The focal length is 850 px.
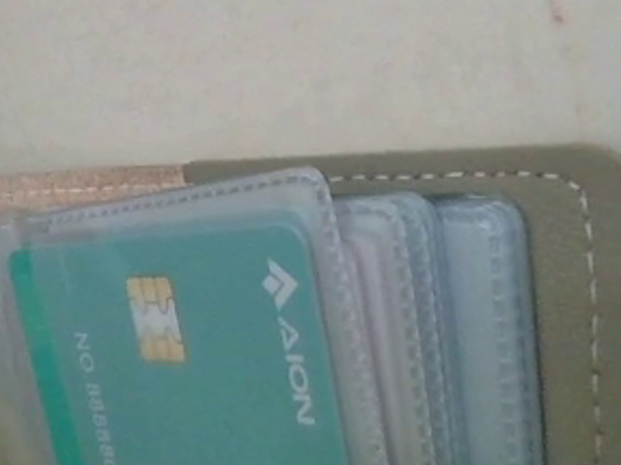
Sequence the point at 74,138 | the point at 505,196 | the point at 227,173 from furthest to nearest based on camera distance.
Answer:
1. the point at 74,138
2. the point at 227,173
3. the point at 505,196

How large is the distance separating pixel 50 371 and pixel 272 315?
47 millimetres

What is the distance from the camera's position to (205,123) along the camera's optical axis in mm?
110

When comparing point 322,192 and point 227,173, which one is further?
point 227,173

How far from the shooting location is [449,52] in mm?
87

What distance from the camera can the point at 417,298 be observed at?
0.275ft

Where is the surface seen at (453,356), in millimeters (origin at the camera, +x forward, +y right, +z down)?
(85, 15, 13)

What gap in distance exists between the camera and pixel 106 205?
0.365 feet

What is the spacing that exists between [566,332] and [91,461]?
7.2 centimetres

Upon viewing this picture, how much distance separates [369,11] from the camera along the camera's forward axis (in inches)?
3.61

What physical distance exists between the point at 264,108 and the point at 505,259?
0.037m

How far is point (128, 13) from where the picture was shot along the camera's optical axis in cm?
11.6

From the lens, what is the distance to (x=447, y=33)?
8.6cm

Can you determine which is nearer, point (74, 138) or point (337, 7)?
point (337, 7)

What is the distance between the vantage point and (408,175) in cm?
9.1

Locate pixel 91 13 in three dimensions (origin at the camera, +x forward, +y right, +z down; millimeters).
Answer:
(120, -31, -31)

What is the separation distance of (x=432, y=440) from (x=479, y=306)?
0.015 metres

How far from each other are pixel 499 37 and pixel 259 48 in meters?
0.031

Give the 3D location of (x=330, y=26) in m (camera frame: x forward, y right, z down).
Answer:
(0.095, 0.002, -0.023)

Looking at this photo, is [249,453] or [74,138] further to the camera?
[74,138]

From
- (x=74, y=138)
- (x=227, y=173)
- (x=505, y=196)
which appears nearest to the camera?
(x=505, y=196)

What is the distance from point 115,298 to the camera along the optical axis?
109mm
